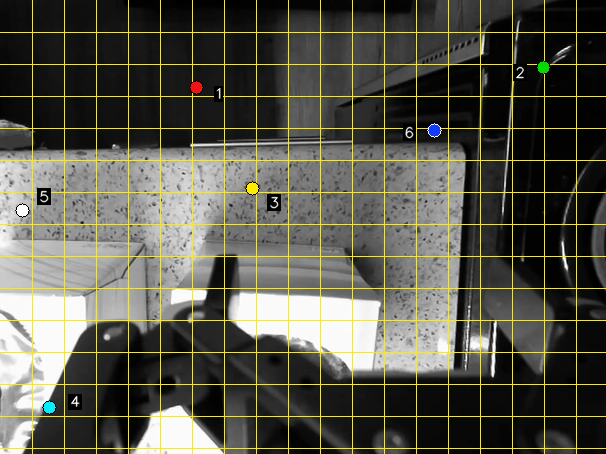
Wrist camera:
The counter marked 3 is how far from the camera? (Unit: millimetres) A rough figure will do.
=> 379 mm
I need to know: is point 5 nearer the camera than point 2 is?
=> No
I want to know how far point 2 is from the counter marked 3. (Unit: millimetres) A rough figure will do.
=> 224 mm
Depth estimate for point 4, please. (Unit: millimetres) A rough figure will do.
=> 83 mm
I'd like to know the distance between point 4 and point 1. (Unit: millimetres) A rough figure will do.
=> 1171 mm
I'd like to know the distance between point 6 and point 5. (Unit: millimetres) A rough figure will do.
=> 380 mm
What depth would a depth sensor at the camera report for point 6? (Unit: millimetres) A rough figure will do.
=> 462 mm
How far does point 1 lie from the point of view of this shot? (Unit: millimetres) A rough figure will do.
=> 1165 mm
